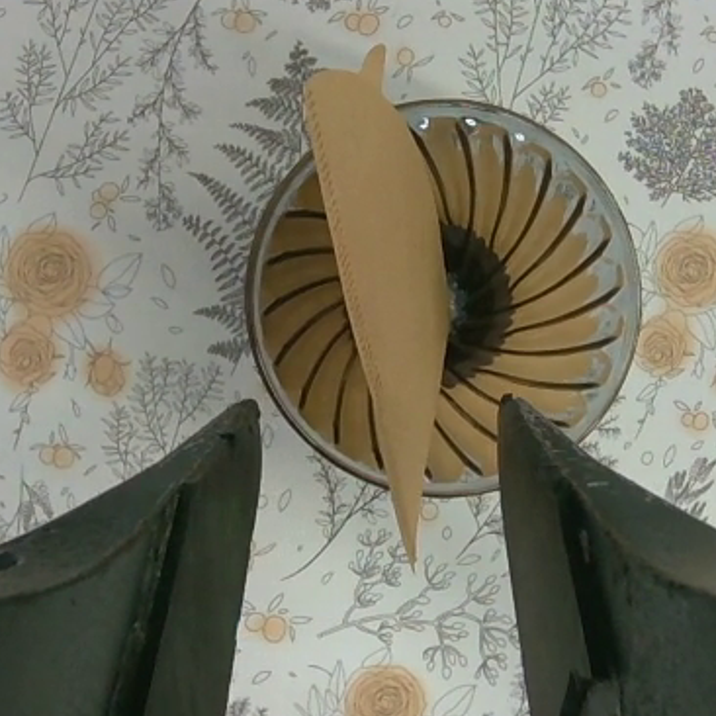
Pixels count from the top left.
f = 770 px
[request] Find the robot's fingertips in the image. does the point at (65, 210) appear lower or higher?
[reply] Higher
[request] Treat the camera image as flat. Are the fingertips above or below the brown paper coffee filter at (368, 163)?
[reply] Below
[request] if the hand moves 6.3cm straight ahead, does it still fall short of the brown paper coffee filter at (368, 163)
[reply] No
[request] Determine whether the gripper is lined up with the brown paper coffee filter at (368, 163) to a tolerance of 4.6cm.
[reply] Yes
